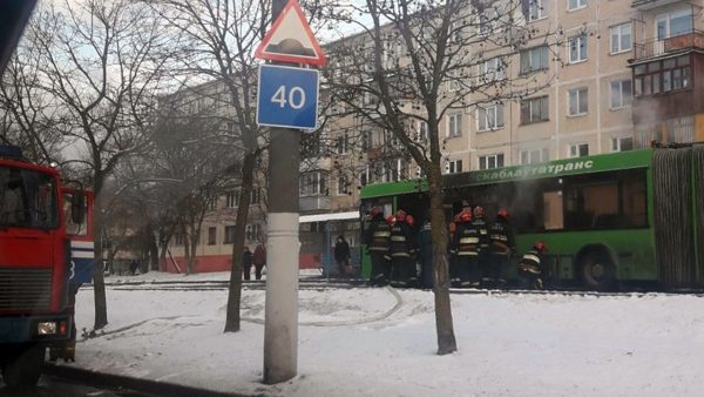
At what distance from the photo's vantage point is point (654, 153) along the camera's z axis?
50.5ft

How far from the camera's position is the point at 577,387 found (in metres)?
6.95

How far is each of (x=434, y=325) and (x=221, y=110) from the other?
5010 millimetres

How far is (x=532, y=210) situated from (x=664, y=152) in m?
3.38

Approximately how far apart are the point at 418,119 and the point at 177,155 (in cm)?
669

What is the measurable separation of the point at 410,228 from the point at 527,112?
2495 centimetres

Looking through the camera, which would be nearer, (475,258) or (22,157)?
(22,157)

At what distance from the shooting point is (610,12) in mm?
36844

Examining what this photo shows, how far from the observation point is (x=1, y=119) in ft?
57.1

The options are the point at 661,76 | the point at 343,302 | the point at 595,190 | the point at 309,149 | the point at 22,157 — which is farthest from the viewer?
the point at 661,76

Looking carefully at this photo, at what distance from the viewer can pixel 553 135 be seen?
122ft

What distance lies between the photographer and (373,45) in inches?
378

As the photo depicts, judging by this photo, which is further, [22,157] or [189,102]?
[189,102]

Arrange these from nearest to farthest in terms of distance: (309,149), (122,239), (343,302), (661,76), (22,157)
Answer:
(22,157) → (309,149) → (343,302) → (661,76) → (122,239)

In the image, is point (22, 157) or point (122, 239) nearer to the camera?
point (22, 157)

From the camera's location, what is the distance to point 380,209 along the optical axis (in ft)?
60.3

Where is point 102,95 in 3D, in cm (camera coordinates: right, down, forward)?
(-470, -193, 1431)

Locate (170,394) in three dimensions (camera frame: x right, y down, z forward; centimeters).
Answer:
(-201, 217, 842)

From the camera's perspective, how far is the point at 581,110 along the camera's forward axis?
38625 mm

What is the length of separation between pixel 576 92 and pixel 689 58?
24.9ft

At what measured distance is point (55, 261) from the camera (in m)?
8.65

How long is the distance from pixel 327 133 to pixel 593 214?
23.6 feet

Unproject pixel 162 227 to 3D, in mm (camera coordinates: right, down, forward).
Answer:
(-11626, 1764, 46594)
